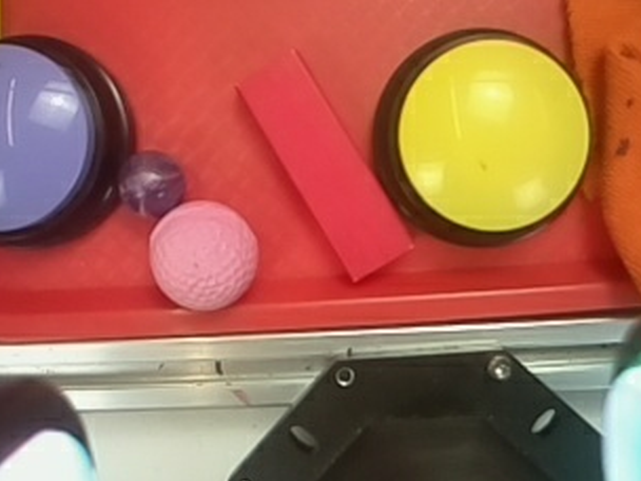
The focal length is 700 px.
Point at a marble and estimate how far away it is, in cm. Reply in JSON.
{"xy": [150, 182], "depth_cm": 25.8}
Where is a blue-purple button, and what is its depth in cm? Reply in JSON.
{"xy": [7, 138], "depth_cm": 24.7}
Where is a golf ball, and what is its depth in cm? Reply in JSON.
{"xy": [203, 256], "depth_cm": 24.9}
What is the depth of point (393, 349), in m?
0.276
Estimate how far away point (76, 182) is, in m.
0.252
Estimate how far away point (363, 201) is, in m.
0.275
